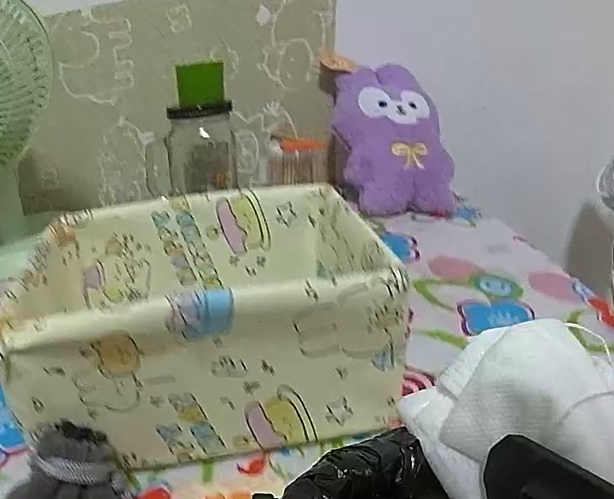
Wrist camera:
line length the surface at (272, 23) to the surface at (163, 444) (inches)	22.4
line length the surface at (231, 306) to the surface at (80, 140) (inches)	21.1
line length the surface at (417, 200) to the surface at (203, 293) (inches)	17.3
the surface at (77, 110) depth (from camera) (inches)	24.6
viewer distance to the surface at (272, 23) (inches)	25.2
